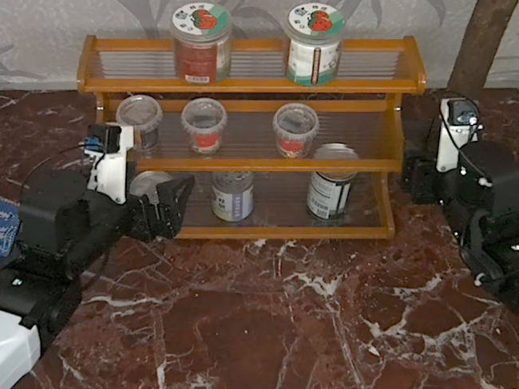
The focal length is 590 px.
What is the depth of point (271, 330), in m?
0.907
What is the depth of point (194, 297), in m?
0.941
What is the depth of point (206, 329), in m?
0.907
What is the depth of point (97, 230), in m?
0.660
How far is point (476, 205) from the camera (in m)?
0.635
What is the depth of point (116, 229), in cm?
67.8
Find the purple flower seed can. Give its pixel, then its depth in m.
(233, 195), 0.957 m
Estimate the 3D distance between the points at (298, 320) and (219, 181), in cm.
25.1
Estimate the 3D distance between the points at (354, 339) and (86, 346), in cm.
40.6
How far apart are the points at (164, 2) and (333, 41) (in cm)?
43.7
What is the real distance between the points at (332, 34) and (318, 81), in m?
0.071
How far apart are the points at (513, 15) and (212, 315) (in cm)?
65.1
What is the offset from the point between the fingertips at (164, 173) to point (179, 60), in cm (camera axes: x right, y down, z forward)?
1.6, -15.5, 3.2
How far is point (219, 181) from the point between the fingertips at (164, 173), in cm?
19.7
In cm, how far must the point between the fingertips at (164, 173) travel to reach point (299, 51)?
24.3
